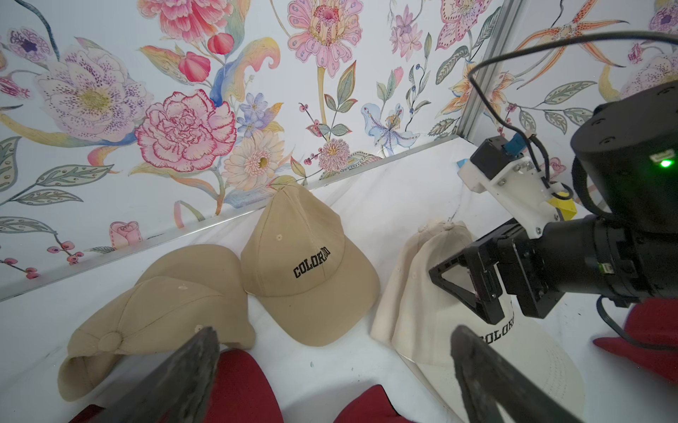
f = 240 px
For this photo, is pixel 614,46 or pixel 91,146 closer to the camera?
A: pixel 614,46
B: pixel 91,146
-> B
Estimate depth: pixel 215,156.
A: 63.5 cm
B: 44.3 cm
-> B
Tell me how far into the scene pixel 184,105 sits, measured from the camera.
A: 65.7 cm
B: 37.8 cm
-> B
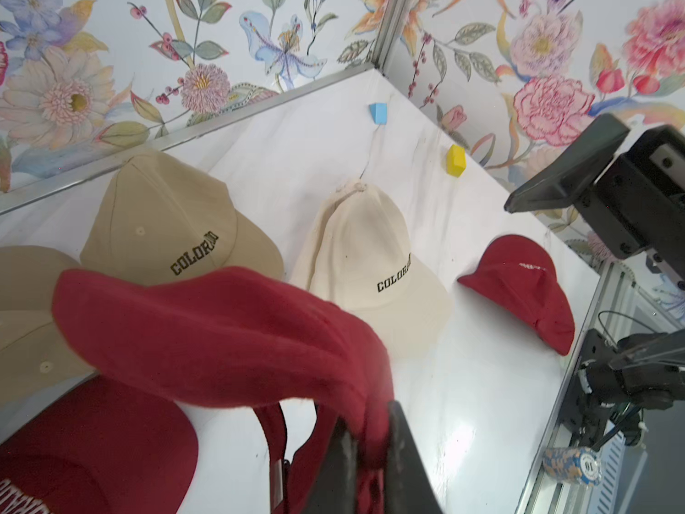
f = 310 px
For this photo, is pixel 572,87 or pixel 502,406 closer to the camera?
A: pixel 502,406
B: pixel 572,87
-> A
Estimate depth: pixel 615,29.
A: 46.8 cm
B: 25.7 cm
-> A
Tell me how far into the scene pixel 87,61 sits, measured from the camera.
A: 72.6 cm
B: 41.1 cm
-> B
